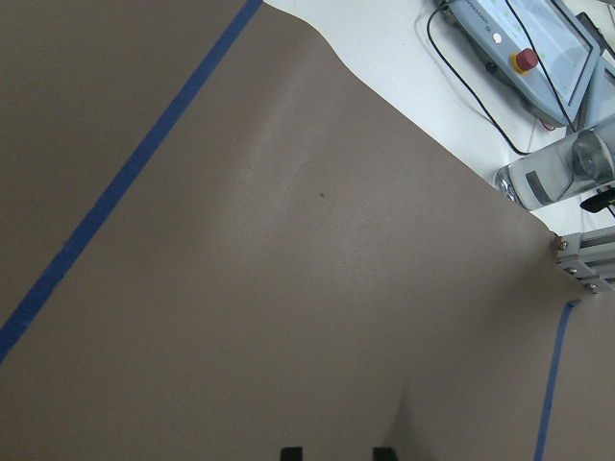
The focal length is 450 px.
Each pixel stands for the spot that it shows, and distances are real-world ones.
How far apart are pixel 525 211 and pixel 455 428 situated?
0.223 m

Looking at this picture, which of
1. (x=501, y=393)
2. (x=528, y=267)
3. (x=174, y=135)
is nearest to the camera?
(x=174, y=135)

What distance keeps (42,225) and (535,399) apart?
406 mm

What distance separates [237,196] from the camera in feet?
1.006

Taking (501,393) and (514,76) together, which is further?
(514,76)

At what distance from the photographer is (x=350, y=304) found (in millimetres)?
328

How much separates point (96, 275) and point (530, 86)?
2.019 ft

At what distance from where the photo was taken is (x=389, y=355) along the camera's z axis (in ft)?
1.094

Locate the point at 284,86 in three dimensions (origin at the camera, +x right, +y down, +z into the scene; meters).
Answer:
(-0.018, -0.113, 0.346)

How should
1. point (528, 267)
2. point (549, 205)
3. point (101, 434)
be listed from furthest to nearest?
point (549, 205)
point (528, 267)
point (101, 434)

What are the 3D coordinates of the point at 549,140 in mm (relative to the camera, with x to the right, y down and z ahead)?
(364, -140, 674)

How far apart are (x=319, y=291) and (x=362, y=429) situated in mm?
99

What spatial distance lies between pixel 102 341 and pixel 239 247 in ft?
0.326

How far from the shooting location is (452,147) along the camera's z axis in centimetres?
56.9

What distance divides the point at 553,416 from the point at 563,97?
48.0 cm

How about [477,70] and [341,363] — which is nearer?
[341,363]

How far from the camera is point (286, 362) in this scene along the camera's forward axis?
295 mm

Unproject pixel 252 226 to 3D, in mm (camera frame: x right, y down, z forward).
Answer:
(-38, -5, 307)

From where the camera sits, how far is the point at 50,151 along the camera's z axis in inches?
10.20

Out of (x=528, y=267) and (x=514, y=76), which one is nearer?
(x=528, y=267)

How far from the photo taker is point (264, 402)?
11.11 inches

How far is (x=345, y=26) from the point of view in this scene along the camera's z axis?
0.534 metres

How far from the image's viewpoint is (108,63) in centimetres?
28.7
